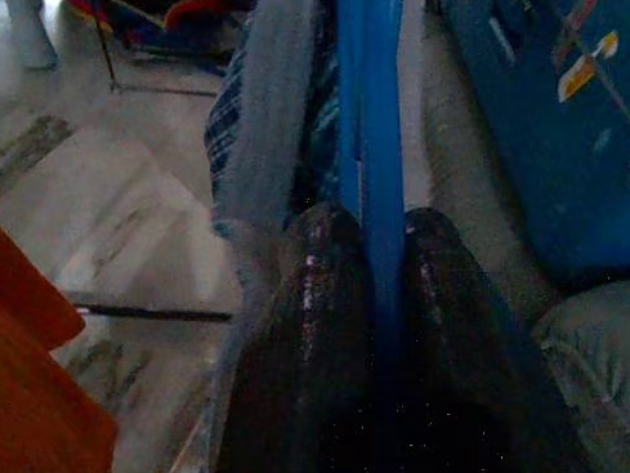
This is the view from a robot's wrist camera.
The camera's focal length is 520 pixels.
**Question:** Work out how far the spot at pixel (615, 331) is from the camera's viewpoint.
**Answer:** 34.3 cm

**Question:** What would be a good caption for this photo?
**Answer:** A dim view past two dark gripper fingers toward blue and grey items above a pale, streaked floor.

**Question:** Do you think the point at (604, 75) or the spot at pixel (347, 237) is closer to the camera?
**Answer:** The spot at pixel (347, 237)

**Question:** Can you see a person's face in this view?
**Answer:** No, there is no face in view.

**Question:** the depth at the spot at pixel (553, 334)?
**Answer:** 39.4 cm

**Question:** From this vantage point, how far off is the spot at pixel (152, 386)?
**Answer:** 84.0 cm

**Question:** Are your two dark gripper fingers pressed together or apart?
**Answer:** Slightly apart

